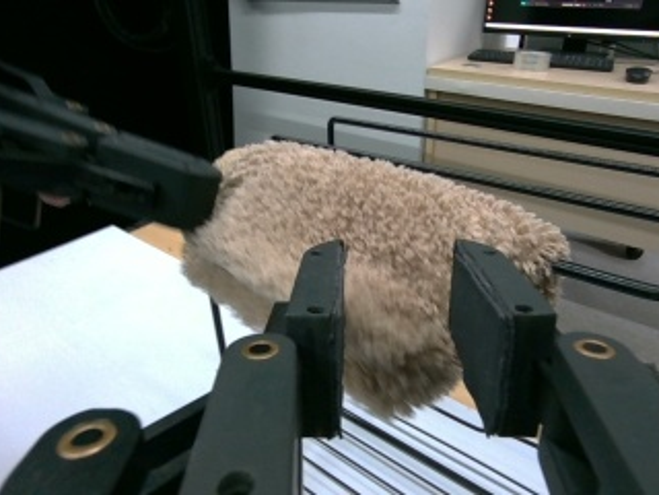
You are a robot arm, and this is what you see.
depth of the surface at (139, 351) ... 0.481 m
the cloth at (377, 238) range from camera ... 0.146 m
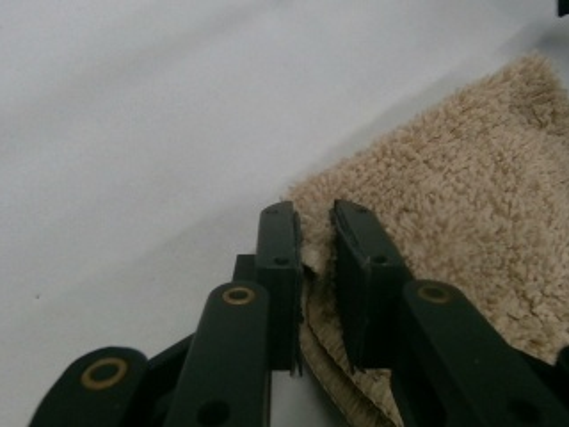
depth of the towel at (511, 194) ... 0.113 m
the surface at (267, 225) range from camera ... 0.087 m
